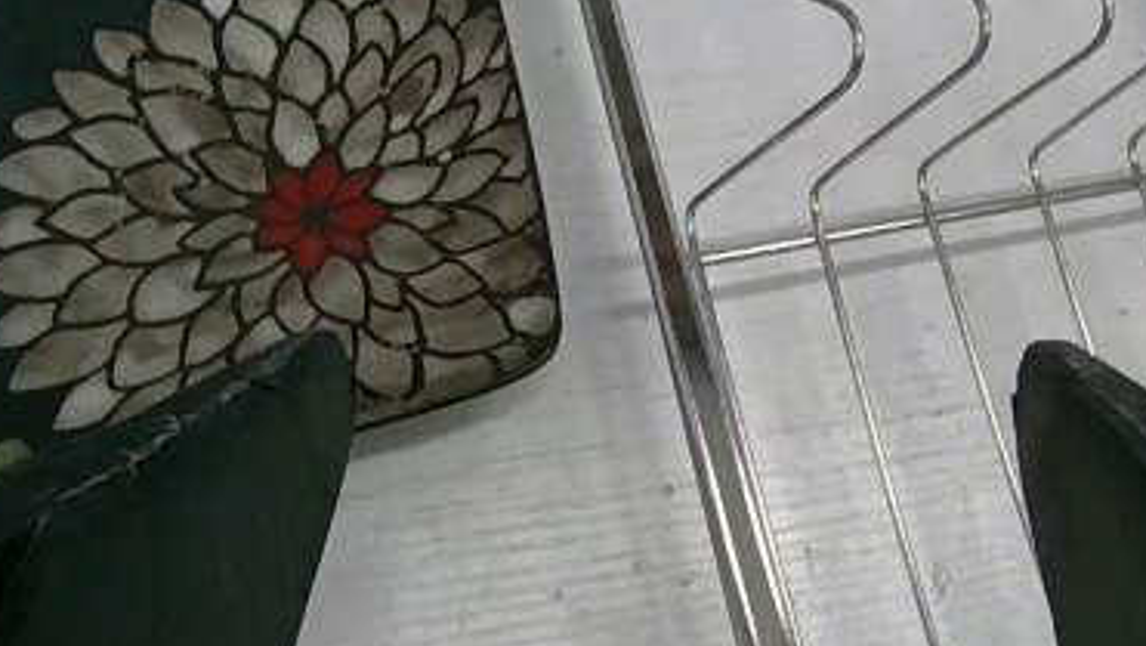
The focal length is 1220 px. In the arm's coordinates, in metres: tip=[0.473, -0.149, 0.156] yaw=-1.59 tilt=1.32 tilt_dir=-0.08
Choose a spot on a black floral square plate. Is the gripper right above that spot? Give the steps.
Black floral square plate: pixel (100, 125)
Going straight down, the gripper lands at: (556, 556)
Offset right in the image ≈ -0.114 m
Offset up in the image ≈ 0.091 m
Image right, in the arm's axes = (cos(yaw), sin(yaw)) = (cos(-1.59), sin(-1.59)) = (-0.019, -1.000)
Image up, in the arm's axes = (-sin(yaw), cos(yaw)) = (1.000, -0.019)
Move = offset right * image right + offset up * image up = -0.114 * (-0.019, -1.000) + 0.091 * (1.000, -0.019) = (0.093, 0.112) m
New position = tip + move = (0.473, -0.149) + (0.093, 0.112) = (0.566, -0.037) m
Length of the move = sqrt(0.093^2 + 0.112^2) = 0.146 m
Lined up (within 0.02 m)? 0.146 >= 0.02, so no
